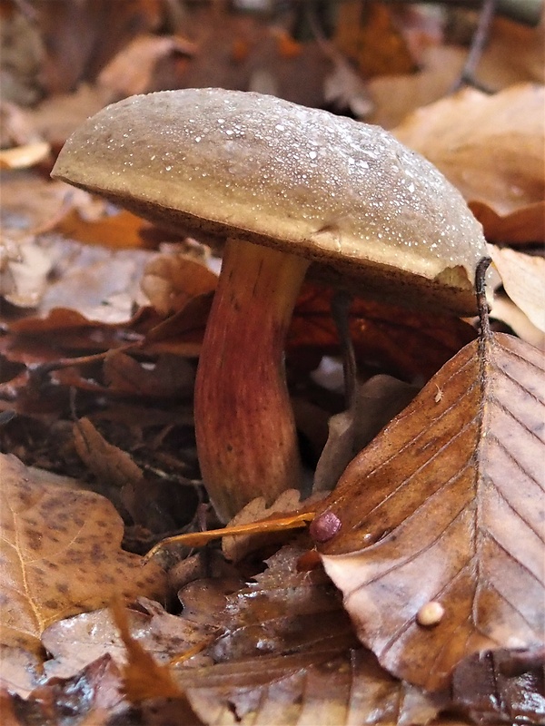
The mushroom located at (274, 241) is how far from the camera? around 13.4cm
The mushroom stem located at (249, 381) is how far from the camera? around 15.5cm
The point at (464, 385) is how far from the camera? around 13.5cm
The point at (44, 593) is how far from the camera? around 12.6cm
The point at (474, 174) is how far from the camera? around 22.0cm
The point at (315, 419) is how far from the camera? around 16.7cm
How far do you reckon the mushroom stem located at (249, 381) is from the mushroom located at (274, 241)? around 3.0cm
